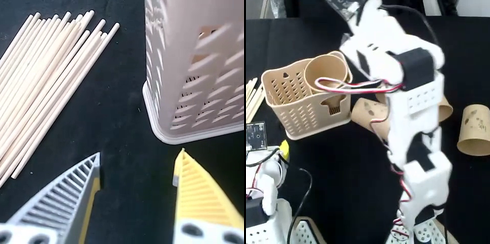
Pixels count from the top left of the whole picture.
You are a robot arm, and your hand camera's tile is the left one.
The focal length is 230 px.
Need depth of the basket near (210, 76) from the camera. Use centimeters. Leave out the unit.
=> 12.0
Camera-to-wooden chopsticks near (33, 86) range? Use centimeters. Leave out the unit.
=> 23.8
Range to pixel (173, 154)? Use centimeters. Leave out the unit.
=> 20.1
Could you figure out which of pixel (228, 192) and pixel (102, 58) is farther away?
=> pixel (102, 58)
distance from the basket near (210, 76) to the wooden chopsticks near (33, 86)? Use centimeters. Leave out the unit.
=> 18.2
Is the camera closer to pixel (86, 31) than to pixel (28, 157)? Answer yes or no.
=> no
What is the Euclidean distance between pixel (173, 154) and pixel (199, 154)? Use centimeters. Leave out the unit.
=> 2.1
